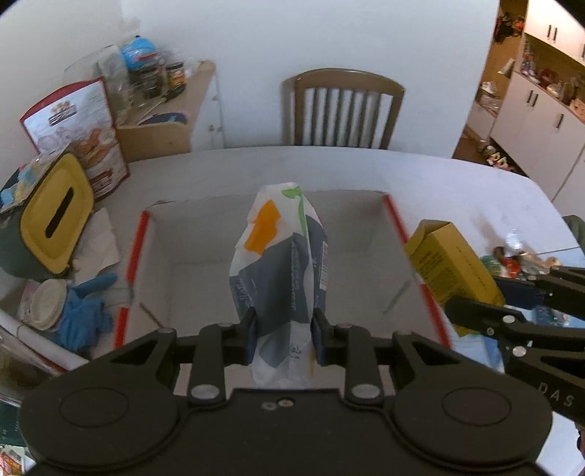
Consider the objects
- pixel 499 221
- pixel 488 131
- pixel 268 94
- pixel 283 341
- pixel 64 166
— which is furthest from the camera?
pixel 488 131

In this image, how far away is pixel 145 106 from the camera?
611mm

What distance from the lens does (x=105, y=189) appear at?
0.416m

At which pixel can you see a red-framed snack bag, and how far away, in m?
[84,136], 0.329 m

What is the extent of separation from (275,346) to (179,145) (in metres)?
0.504

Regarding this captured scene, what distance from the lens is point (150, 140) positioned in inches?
18.69

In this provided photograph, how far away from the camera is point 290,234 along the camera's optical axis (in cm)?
13.0

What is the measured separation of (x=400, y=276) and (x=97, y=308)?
354 millimetres

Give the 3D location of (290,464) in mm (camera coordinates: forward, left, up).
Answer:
(39, -1, -40)

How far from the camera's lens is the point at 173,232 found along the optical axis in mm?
295

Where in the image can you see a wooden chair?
(342, 110)

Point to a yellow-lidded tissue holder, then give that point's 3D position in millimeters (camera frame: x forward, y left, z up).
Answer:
(55,216), at (283, 331, 47)

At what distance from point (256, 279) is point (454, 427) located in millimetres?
111

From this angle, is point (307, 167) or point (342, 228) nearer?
point (342, 228)

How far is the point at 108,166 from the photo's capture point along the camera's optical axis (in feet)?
1.297

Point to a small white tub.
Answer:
[44, 302]

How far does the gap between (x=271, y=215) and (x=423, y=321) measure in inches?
6.85

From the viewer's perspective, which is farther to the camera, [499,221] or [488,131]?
[488,131]

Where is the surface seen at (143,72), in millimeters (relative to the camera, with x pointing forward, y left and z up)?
(609, 431, 532)

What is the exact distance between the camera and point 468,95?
0.979 meters

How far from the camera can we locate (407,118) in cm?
110.3

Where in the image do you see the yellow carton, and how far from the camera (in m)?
(452, 264), 0.148 m
